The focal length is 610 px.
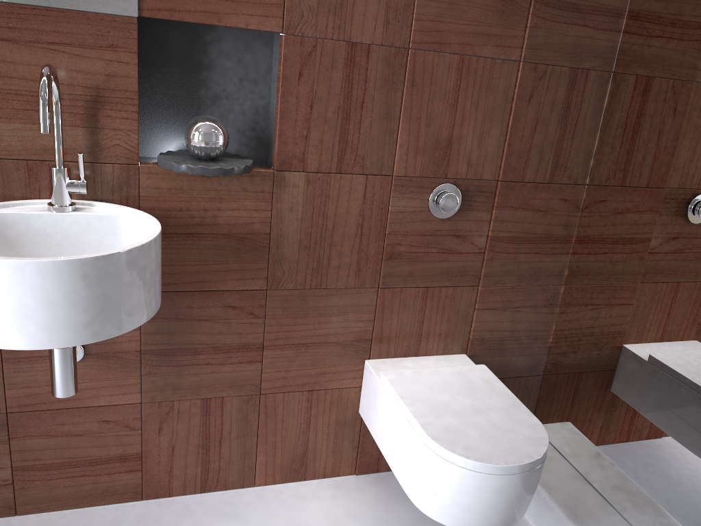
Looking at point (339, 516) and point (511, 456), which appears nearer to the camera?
point (511, 456)

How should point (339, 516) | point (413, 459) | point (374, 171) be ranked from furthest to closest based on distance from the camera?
point (339, 516) > point (374, 171) > point (413, 459)

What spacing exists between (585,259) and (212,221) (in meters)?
1.08

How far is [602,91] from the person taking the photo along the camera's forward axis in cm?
169

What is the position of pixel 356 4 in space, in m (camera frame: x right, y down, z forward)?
(0.01, -0.61, 1.42)

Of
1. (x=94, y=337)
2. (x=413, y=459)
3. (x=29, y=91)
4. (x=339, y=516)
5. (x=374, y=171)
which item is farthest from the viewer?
(x=339, y=516)

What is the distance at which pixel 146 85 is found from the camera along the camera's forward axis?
1455 mm

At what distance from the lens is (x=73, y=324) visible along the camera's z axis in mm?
1072

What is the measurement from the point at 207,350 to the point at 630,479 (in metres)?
1.18

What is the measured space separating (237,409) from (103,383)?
364mm

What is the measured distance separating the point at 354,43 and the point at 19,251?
892mm

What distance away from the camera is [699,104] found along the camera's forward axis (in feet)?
4.66

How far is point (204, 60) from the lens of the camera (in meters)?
1.48

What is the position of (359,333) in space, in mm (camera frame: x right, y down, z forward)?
(26, 201, 1735)

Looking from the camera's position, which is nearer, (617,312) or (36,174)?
(36,174)

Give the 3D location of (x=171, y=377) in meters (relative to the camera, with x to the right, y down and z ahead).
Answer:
(-0.47, 0.30, 1.61)

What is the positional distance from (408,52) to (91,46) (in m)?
0.73

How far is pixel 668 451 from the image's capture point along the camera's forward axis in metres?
1.51

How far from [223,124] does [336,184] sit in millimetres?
324

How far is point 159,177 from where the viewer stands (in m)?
1.42

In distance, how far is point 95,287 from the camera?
1075 millimetres

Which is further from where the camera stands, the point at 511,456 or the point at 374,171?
the point at 374,171

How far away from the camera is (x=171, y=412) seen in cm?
164
